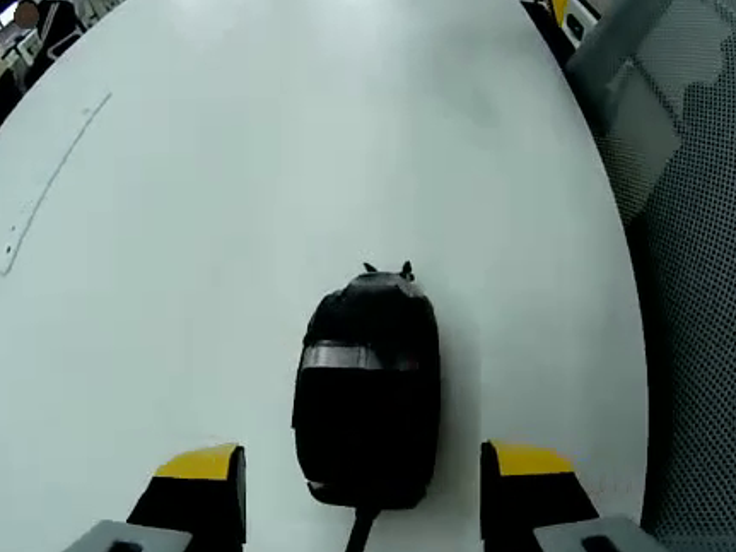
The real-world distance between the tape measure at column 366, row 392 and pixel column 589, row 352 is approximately 137 mm.
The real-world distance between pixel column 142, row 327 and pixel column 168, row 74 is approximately 361 mm.
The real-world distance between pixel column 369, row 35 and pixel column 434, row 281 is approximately 292 mm.
